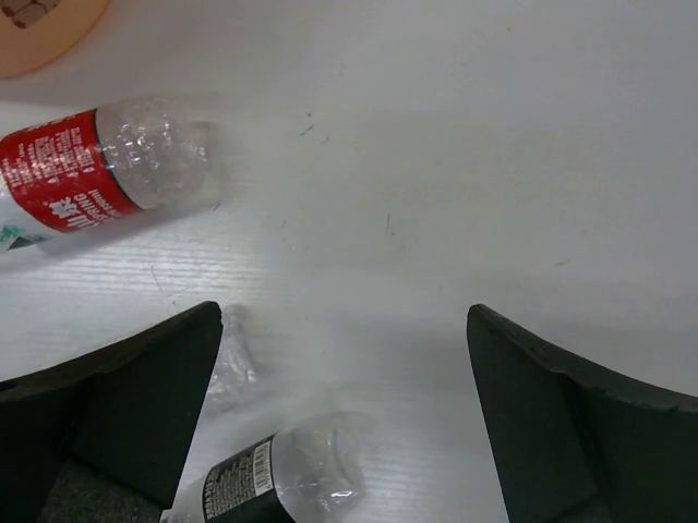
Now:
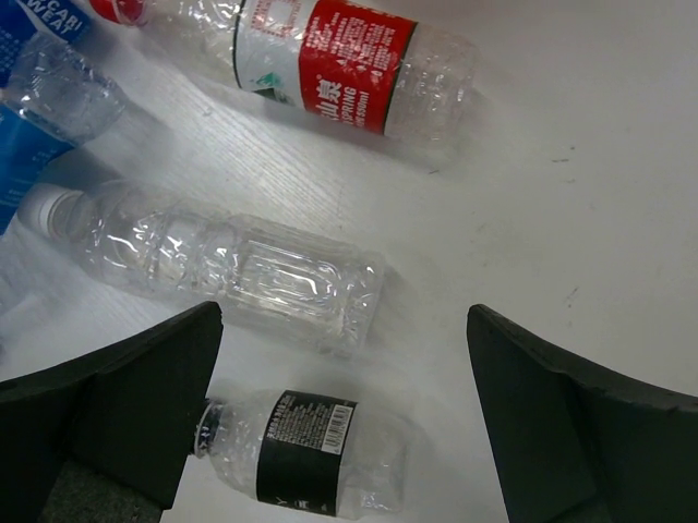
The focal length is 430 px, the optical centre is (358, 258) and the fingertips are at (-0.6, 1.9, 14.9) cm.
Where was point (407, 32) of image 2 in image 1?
[90, 122]
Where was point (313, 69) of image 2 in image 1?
[35, 200]
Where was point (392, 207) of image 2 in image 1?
[202, 258]
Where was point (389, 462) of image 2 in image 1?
[323, 458]
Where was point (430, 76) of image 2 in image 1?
[133, 143]
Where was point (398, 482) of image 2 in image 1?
[340, 468]
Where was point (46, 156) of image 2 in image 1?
out of view
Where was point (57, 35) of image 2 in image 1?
out of view
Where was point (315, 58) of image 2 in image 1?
[28, 191]
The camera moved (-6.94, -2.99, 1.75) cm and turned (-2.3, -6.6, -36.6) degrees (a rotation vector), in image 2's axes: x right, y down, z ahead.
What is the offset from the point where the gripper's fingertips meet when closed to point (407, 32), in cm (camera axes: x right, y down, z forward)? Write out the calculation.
Same point in image 1: (90, 122)
Lens distortion: small
With the camera's turn undone = (90, 122) rotated by (2.3, 6.6, 36.6) degrees = (279, -4)
Shift in x = 279 - 407 = -128 px
Pixels from centre = 279 - 358 = -79 px
Depth = (focal length × move right - pixels from centre × move ahead) / shift = (430 × (-6.94) - (-79) × 1.75) / (-128) = (-2984.2 - (-138.25)) / (-128) = -2845.95 / (-128) = 22.2 cm
Right of the camera = (x - centre x) × depth / focal length = (407 - 358) × 22.2 / 430 = 2.5 cm
Down from the camera = (y - centre y) × depth / focal length = (32 - 258) × 22.2 / 430 = -11.7 cm
Offset = (right, down, depth) - fingertips = (2.5, -11.7, 22.2) - (-0.6, 1.9, 14.9) = (3.1, -13.6, 7.3) cm
Is that point where the fingertips would close? no
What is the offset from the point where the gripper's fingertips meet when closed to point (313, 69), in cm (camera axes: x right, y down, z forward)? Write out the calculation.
Same point in image 1: (35, 200)
Lens distortion: small
With the camera's turn undone = (35, 200) rotated by (2.3, 6.6, 36.6) degrees = (195, 30)
Shift in x = 195 - 313 = -118 px
Pixels from centre = 195 - 358 = -163 px
Depth = (focal length × move right - pixels from centre × move ahead) / shift = (430 × (-6.94) - (-163) × 1.75) / (-118) = (-2984.2 - (-285.25)) / (-118) = -2698.95 / (-118) = 22.9 cm
Right of the camera = (x - centre x) × depth / focal length = (313 - 358) × 22.9 / 430 = -2.4 cm
Down from the camera = (y - centre y) × depth / focal length = (69 - 258) × 22.9 / 430 = -10.1 cm
Offset = (right, down, depth) - fingertips = (-2.4, -10.1, 22.9) - (-0.6, 1.9, 14.9) = (-1.8, -12.0, 8.0) cm
Is that point where the fingertips would close? no
